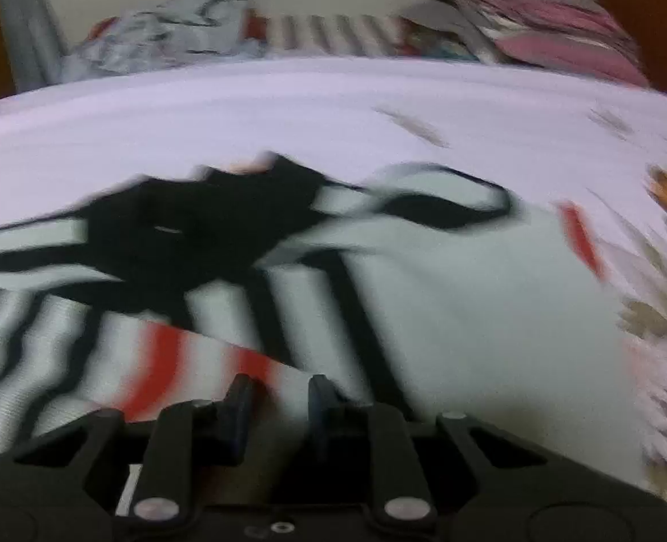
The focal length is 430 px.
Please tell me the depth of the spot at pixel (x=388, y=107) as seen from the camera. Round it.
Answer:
About 33 centimetres
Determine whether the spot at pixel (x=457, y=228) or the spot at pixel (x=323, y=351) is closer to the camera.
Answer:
The spot at pixel (x=323, y=351)
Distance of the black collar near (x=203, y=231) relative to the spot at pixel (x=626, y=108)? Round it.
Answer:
About 47 centimetres
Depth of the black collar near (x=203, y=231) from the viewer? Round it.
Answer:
About 22 centimetres
